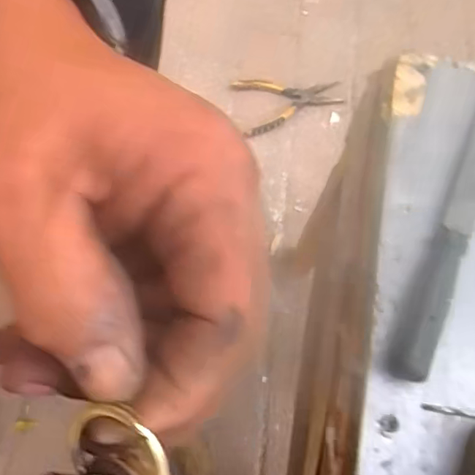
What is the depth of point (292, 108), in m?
0.856
